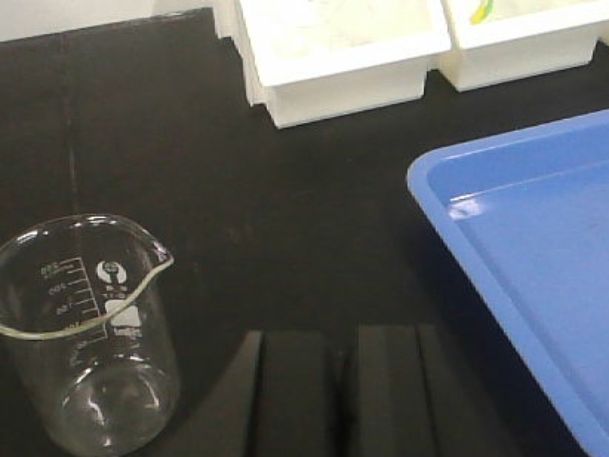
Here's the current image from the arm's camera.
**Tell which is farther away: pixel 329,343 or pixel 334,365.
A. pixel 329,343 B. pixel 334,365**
A

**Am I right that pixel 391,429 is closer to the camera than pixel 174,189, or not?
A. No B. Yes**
B

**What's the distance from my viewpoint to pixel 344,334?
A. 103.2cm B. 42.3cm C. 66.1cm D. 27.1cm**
B

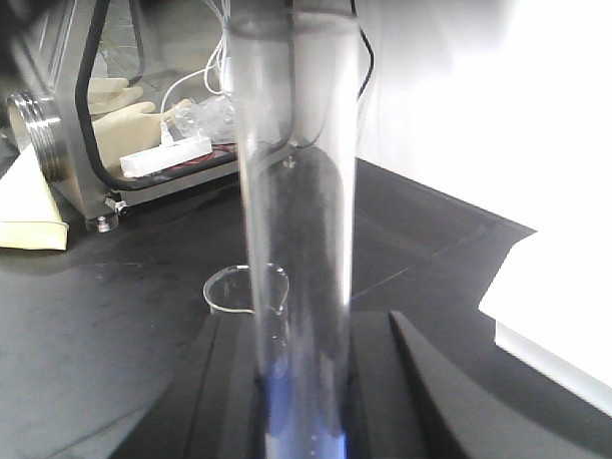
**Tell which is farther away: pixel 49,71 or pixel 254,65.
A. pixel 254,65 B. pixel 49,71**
B

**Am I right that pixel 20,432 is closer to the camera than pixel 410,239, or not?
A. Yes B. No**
A

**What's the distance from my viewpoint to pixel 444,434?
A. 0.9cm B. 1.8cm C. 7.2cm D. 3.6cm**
C

